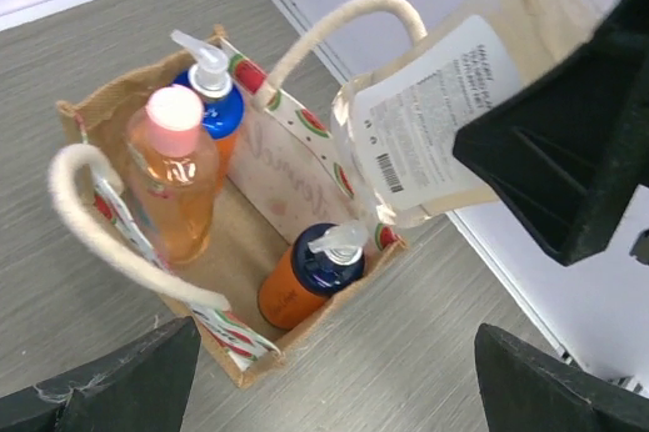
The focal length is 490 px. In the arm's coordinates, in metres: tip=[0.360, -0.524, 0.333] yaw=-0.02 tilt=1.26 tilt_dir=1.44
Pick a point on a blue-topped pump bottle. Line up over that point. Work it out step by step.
Blue-topped pump bottle: at (211, 96)
Spot straight below the gripper: (216, 412)
Gap right in the image ~ -0.043 m
Gap up in the image ~ 0.191 m
Image right, in the arm's axes = (cos(yaw), sin(yaw)) = (cos(-0.02), sin(-0.02)) = (1.000, -0.020)
Image up, in the arm's axes = (-sin(yaw), cos(yaw)) = (0.020, 1.000)
Move = gap right * image right + gap up * image up = -0.043 * (1.000, -0.020) + 0.191 * (0.020, 1.000) = (-0.039, 0.192) m
Target = tip + move = (0.360, -0.524) + (-0.039, 0.192) = (0.321, -0.332) m
Distance to move = sqrt((-0.039)**2 + 0.192**2) = 0.196 m
Lined up to begin with (within 0.02 m)? 0.196 >= 0.02, so no
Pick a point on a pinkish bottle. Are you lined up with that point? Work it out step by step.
Pinkish bottle: at (173, 162)
Spot straight below the gripper: (216, 412)
Gap right in the image ~ -0.060 m
Gap up in the image ~ 0.129 m
Image right, in the arm's axes = (cos(yaw), sin(yaw)) = (cos(-0.02), sin(-0.02)) = (1.000, -0.020)
Image up, in the arm's axes = (-sin(yaw), cos(yaw)) = (0.020, 1.000)
Move = gap right * image right + gap up * image up = -0.060 * (1.000, -0.020) + 0.129 * (0.020, 1.000) = (-0.057, 0.130) m
Target = tip + move = (0.360, -0.524) + (-0.057, 0.130) = (0.303, -0.394) m
Distance to move = sqrt((-0.057)**2 + 0.130**2) = 0.142 m
Lined up (within 0.02 m)? 0.142 >= 0.02, so no
